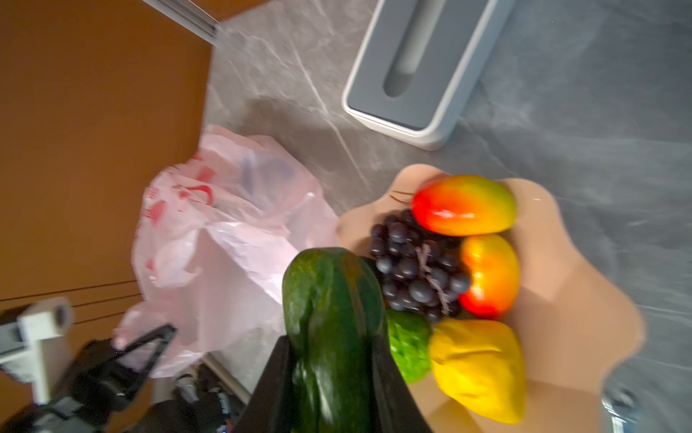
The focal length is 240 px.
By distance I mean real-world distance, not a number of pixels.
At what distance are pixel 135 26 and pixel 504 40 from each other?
0.703m

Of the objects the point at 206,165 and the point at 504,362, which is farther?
the point at 206,165

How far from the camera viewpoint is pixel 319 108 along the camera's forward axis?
15.86 inches

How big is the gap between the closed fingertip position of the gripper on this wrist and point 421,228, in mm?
173

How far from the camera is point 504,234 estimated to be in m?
0.219

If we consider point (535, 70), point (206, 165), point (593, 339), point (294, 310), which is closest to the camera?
point (294, 310)

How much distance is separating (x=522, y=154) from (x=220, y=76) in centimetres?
62.9

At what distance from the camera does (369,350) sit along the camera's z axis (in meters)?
0.081

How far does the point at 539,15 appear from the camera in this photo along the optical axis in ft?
0.813

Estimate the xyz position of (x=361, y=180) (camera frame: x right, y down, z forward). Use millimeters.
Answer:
(33, -42, 350)

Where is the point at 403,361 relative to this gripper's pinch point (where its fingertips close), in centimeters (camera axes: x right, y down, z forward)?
(5.9, 7.9, 13.1)

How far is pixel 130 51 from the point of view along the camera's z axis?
524mm

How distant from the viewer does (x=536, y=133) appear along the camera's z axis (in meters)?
0.243

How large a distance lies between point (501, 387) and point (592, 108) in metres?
0.241

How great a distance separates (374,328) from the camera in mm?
88

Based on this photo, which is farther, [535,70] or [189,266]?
[189,266]

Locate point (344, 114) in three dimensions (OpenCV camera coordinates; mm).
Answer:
(9, -139, 374)

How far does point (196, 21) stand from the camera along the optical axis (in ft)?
1.967

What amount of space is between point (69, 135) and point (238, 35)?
38.7cm

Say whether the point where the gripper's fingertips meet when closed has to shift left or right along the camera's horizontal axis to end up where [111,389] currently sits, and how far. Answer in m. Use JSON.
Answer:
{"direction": "left", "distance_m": 0.253}

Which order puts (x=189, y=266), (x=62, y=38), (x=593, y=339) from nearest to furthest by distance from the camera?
(x=593, y=339) < (x=189, y=266) < (x=62, y=38)

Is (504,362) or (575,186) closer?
(504,362)

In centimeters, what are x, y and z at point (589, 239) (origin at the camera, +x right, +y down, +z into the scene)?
(22.6, 2.3, 21.8)

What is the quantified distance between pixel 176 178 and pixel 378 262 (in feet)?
0.960

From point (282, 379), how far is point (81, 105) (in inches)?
26.91

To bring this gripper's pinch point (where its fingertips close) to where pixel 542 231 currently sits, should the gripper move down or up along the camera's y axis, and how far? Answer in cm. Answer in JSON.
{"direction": "up", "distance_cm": 3.6}

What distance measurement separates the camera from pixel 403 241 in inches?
9.49
